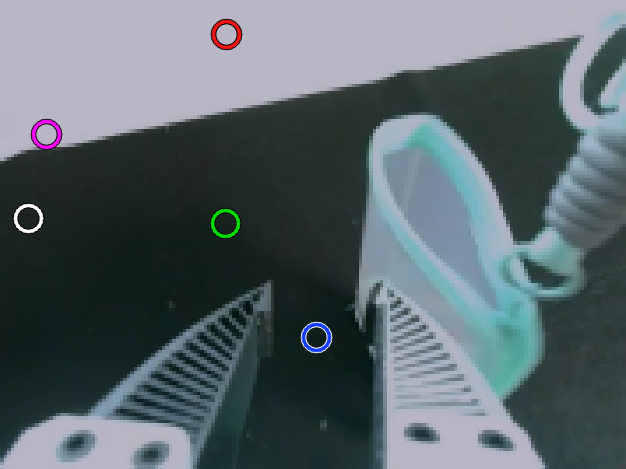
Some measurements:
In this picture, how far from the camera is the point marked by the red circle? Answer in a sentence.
From the lens, the point marked by the red circle is about 431mm away.
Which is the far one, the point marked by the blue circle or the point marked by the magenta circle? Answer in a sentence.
Between the point marked by the blue circle and the point marked by the magenta circle, the object deeper in the scene is the point marked by the magenta circle.
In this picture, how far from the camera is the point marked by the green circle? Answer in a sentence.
In camera coordinates, the point marked by the green circle has a depth of 395mm.
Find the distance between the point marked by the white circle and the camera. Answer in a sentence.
Relative to the camera, the point marked by the white circle sits at a depth of 383mm.
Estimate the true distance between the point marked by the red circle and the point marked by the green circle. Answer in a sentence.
The distance separating the point marked by the red circle and the point marked by the green circle is roughly 186mm.
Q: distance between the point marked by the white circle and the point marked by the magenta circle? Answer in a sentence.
From the point marked by the white circle to the point marked by the magenta circle it is 86mm.
